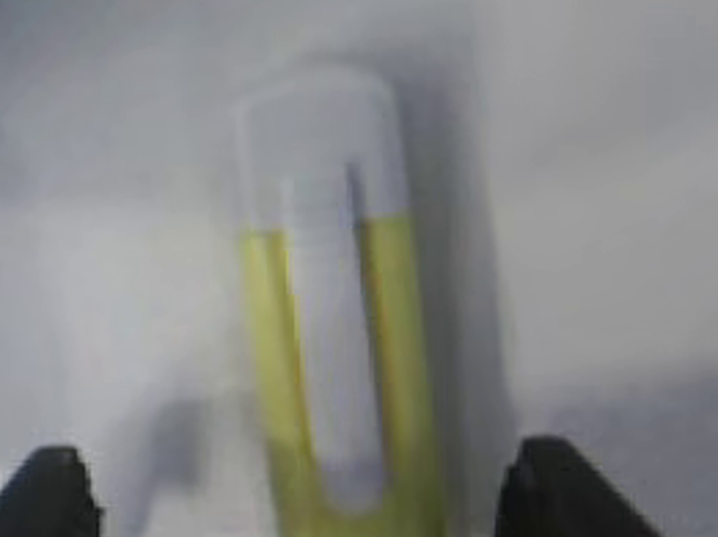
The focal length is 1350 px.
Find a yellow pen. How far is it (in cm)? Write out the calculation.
Position in the image: (350, 530)
Edge pixels: (273, 503), (440, 484)
Size in pixels = sqrt((440 - 273)**2 + (503 - 484)**2) = 168 px
Actual size ~ 1.5 cm
Depth = focal length * actual size / size in pixels = 1350 * 1.5 / 168 = 12.1 cm
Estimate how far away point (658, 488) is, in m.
0.13
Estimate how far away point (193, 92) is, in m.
0.12
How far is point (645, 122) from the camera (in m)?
0.12
